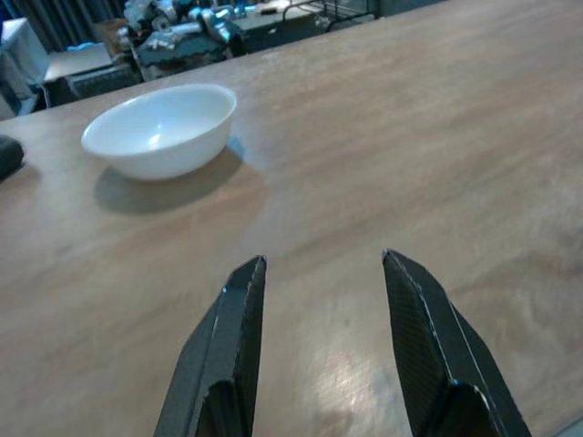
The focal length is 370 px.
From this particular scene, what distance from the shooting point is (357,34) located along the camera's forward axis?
0.666m

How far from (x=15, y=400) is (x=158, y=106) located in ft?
1.025

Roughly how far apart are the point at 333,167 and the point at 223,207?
4.11 inches

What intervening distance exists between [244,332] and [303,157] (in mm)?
292

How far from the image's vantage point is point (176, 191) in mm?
344

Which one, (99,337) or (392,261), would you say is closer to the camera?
(392,261)

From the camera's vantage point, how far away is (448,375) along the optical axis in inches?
2.62

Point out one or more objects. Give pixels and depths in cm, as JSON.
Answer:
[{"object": "bowl", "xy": [161, 128], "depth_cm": 42.1}]

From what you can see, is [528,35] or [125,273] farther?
[528,35]

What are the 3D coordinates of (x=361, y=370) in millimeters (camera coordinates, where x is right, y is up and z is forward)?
(33, -77, 187)

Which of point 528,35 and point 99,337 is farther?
point 528,35

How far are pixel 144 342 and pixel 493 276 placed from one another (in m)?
0.210

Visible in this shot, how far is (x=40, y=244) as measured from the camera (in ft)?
1.028

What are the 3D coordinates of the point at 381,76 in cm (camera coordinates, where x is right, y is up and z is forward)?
(11.3, 18.6, 49.1)

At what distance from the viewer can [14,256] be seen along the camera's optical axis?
306mm

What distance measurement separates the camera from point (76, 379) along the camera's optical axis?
20.9cm

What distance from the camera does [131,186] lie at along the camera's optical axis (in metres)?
0.364

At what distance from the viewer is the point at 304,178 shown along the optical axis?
32.9 cm
